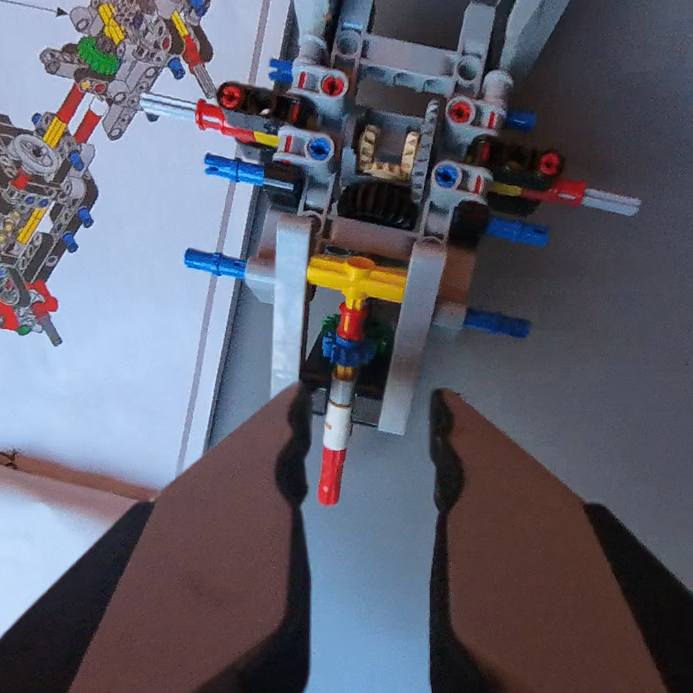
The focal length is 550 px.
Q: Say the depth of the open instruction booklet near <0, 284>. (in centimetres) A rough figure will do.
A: approx. 21 centimetres
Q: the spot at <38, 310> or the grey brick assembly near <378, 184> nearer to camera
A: the grey brick assembly near <378, 184>
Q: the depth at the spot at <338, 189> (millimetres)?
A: approx. 160 millimetres
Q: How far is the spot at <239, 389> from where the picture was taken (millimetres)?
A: approx. 200 millimetres
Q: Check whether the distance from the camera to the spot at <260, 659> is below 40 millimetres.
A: no
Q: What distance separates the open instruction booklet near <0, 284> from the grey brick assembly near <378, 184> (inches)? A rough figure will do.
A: approx. 6 inches
